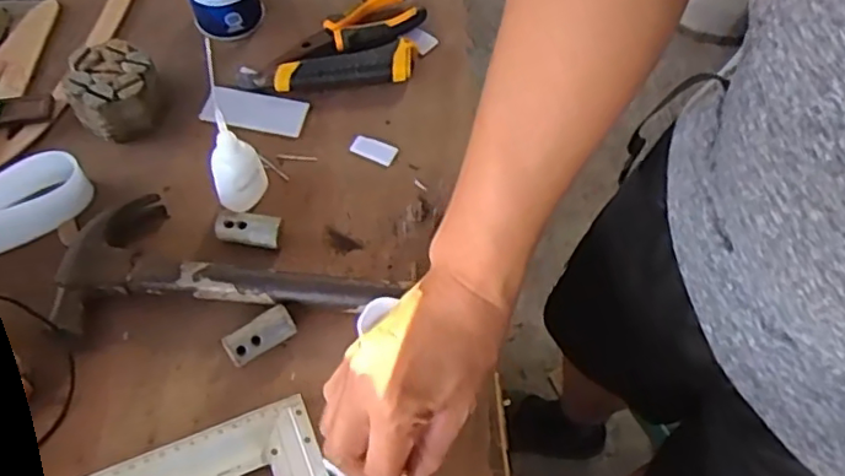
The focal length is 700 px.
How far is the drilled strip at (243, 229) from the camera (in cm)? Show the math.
Edge pixels: (214, 223), (279, 234)
Real size across the line of sight ≈ 5.2 cm
Size in the image = √((279 - 214)² + (234 - 223)²) = 66 px
Distance from the camera = focal length × real size / size in the image = 700 × 5.2 / 66 = 55.2 cm
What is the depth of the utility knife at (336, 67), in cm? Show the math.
Edge pixels: (272, 86), (416, 55)
Real size across the line of sight ≈ 13.8 cm
Size in the image = √((416 - 272)² + (86 - 55)²) = 147 px
Distance from the camera = focal length × real size / size in the image = 700 × 13.8 / 147 = 65.7 cm
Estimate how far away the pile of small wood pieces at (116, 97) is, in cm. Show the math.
Edge pixels: (116, 38), (117, 143)
Real size across the line of sight ≈ 9.1 cm
Size in the image = √((117 - 116)² + (143 - 38)²) = 105 px
Distance from the camera = focal length × real size / size in the image = 700 × 9.1 / 105 = 60.7 cm
